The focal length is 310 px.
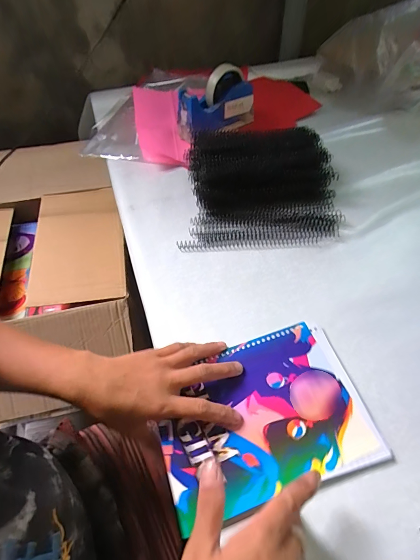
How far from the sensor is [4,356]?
0.957 feet

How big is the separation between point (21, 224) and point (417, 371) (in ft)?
2.743

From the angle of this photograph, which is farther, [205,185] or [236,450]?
[205,185]

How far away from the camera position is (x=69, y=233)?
0.680 metres

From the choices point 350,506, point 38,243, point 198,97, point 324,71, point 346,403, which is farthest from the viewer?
point 324,71

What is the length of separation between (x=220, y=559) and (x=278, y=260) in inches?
13.45

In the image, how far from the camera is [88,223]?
679mm

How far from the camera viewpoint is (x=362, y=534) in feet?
0.868

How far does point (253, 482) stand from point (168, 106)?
2.279 feet

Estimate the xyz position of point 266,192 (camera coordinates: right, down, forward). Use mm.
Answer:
(89, -138, 495)

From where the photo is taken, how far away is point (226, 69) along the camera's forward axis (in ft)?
1.962

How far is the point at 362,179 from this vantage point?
56.6 centimetres

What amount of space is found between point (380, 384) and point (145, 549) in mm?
313

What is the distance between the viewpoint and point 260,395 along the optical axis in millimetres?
332

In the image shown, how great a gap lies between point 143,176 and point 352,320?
1.421ft

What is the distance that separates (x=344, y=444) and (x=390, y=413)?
0.065m

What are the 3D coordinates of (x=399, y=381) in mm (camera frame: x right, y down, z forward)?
(209, 112, 347)

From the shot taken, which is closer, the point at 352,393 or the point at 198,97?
the point at 352,393

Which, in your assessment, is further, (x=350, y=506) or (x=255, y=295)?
(x=255, y=295)

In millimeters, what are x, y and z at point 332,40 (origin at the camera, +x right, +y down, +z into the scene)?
(299, -586, 771)

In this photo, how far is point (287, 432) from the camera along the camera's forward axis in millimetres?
310

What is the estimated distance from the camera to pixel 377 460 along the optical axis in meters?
0.293

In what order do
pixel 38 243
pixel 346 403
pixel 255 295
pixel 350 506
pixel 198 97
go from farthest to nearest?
pixel 38 243
pixel 198 97
pixel 255 295
pixel 346 403
pixel 350 506
